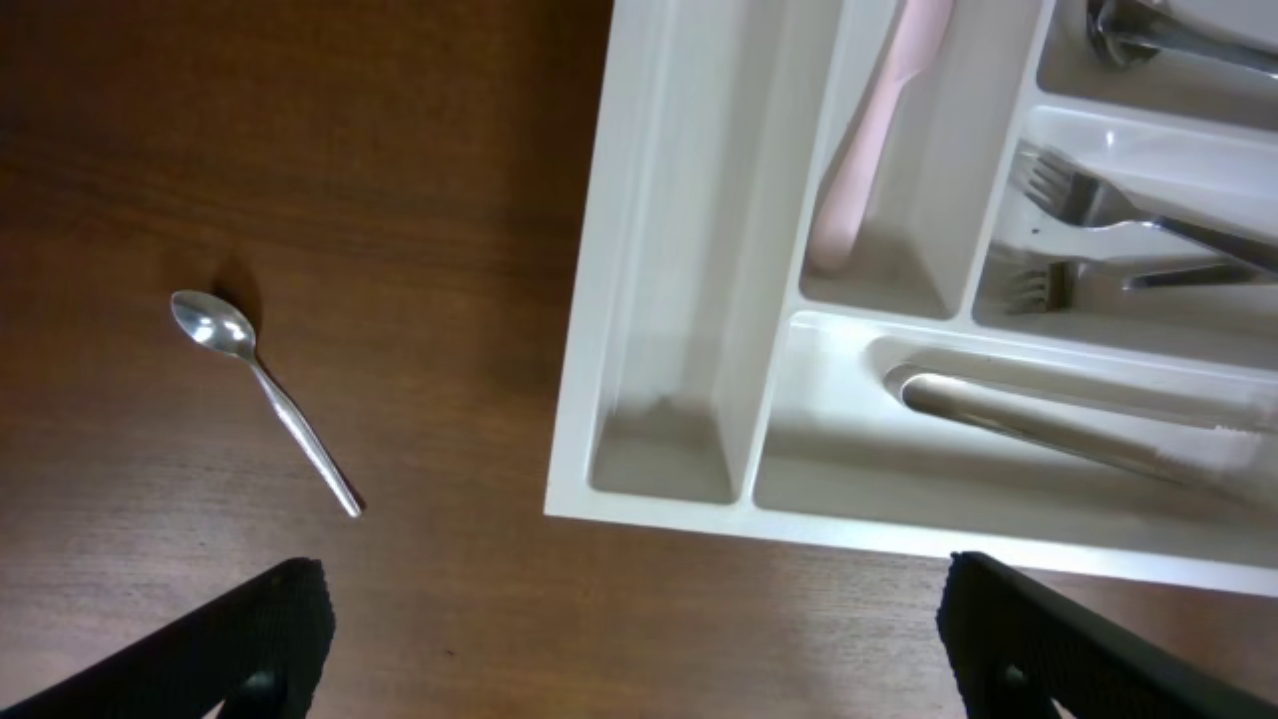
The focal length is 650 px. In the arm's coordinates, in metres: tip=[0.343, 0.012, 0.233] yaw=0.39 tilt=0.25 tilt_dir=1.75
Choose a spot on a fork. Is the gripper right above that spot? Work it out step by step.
Fork: pixel (1071, 192)
Where the gripper would land: (614, 345)
Offset right in the picture ~ 0.230 m
Offset up in the picture ~ 0.072 m
Picture right, in the arm's axes = (cos(yaw), sin(yaw)) = (cos(0.39), sin(0.39)) = (0.925, 0.380)
Picture up, in the arm's axes = (-sin(yaw), cos(yaw)) = (-0.380, 0.925)
Move = offset right * picture right + offset up * picture up = 0.230 * (0.925, 0.380) + 0.072 * (-0.380, 0.925) = (0.185, 0.154) m
New position = tip + move = (0.343, 0.012) + (0.185, 0.154) = (0.528, 0.166) m
Length of the move = sqrt(0.185**2 + 0.154**2) = 0.241 m
Lined up (within 0.02 m)? 0.241 >= 0.02, so no
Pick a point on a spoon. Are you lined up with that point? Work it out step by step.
Spoon: pixel (210, 320)
Where the gripper would land: (614, 345)
Offset right in the picture ~ -0.190 m
Offset up in the picture ~ 0.006 m
Picture right, in the arm's axes = (cos(yaw), sin(yaw)) = (cos(0.39), sin(0.39)) = (0.925, 0.380)
Picture up, in the arm's axes = (-sin(yaw), cos(yaw)) = (-0.380, 0.925)
Move = offset right * picture right + offset up * picture up = -0.190 * (0.925, 0.380) + 0.006 * (-0.380, 0.925) = (-0.178, -0.067) m
New position = tip + move = (0.343, 0.012) + (-0.178, -0.067) = (0.165, -0.055) m
Length of the move = sqrt((-0.178)**2 + (-0.067)**2) = 0.190 m
Lined up (within 0.02 m)? 0.190 >= 0.02, so no
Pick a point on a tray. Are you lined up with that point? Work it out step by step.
Tray: pixel (733, 432)
Where the gripper would land: (614, 345)
Offset right in the picture ~ 0.060 m
Offset up in the picture ~ -0.048 m
Picture right, in the arm's axes = (cos(yaw), sin(yaw)) = (cos(0.39), sin(0.39)) = (0.925, 0.380)
Picture up, in the arm's axes = (-sin(yaw), cos(yaw)) = (-0.380, 0.925)
Move = offset right * picture right + offset up * picture up = 0.060 * (0.925, 0.380) + (-0.048) * (-0.380, 0.925) = (0.074, -0.022) m
New position = tip + move = (0.343, 0.012) + (0.074, -0.022) = (0.417, -0.010) m
Length of the move = sqrt(0.074**2 + (-0.022)**2) = 0.077 m
Lined up (within 0.02 m)? 0.077 >= 0.02, so no
